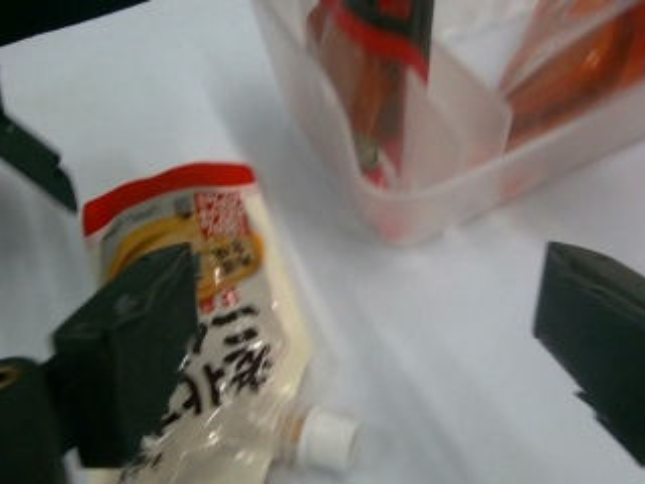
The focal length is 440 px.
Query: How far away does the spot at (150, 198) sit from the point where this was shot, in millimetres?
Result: 220 millimetres
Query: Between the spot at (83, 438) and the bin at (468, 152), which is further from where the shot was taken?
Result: the bin at (468, 152)
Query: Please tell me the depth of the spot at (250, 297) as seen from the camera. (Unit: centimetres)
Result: 18.7 centimetres
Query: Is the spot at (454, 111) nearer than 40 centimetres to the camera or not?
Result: yes
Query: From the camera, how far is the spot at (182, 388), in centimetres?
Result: 17.2 centimetres
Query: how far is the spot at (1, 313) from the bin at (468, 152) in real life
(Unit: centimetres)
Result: 23.2 centimetres
